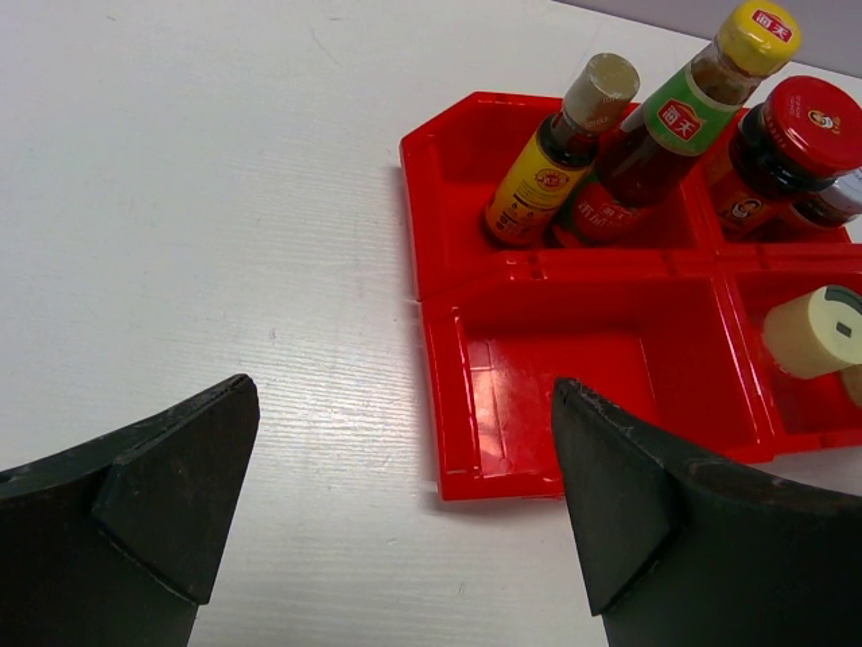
Query: Distance the end effector must still advance to come level with the red-lidded jar seen at (798,140)? Tell me briefly.
Result: Looks like 18.0 cm.
Query: For alignment with the red-lidded jar seen at (798,140), what lateral step should the arm take? Tell me briefly.
Result: Estimate: 21.0 cm right.
